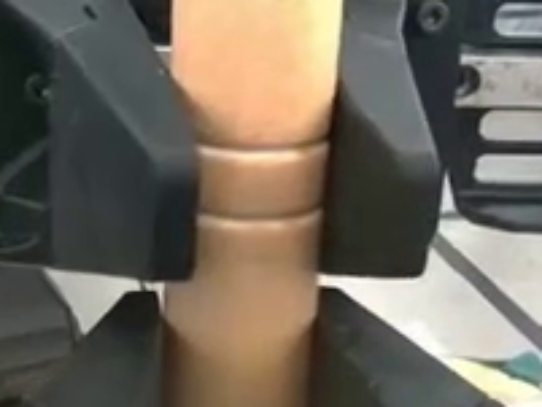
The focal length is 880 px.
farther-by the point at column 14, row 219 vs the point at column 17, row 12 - 2.2 centimetres.
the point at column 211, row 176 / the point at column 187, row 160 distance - 1.0 centimetres.
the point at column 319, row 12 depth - 8.5 centimetres.
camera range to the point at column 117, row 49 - 9.6 centimetres.
